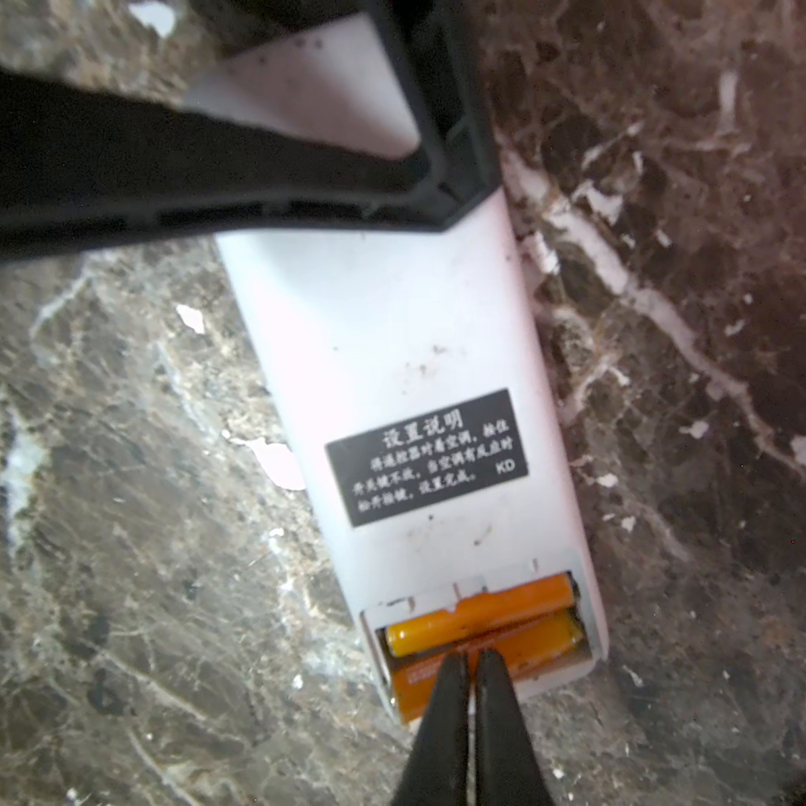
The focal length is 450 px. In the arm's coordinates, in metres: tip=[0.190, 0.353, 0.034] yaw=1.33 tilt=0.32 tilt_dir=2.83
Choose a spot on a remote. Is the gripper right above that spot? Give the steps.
Remote: at (422, 334)
Spot straight below the gripper: (461, 615)
Offset right in the picture ~ -0.007 m
Offset up in the picture ~ 0.065 m
Picture right, in the arm's axes = (cos(yaw), sin(yaw)) = (cos(1.33), sin(1.33)) = (0.238, 0.971)
Picture up, in the arm's axes = (-sin(yaw), cos(yaw)) = (-0.971, 0.238)
Move = offset right * picture right + offset up * picture up = -0.007 * (0.238, 0.971) + 0.065 * (-0.971, 0.238) = (-0.065, 0.009) m
New position = tip + move = (0.190, 0.353) + (-0.065, 0.009) = (0.125, 0.362) m
Length of the move = sqrt((-0.065)**2 + 0.009**2) = 0.066 m
Lined up (within 0.02 m)? 0.066 >= 0.02, so no
